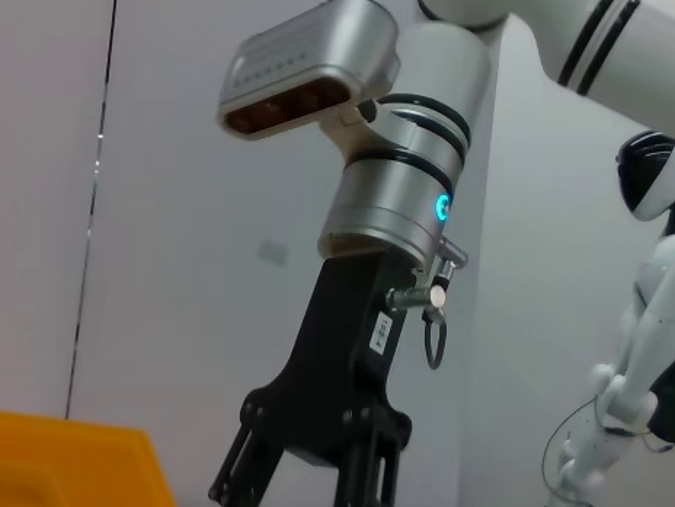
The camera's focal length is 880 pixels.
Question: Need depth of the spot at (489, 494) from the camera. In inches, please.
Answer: 94.9in

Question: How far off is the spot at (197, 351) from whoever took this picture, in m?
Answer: 0.896m

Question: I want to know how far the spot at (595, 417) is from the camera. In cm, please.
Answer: 188.2cm

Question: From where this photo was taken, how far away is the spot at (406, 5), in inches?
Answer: 35.0in

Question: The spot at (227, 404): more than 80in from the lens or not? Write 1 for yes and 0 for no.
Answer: 0

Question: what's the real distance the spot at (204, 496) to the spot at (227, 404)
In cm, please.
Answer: 9.2cm

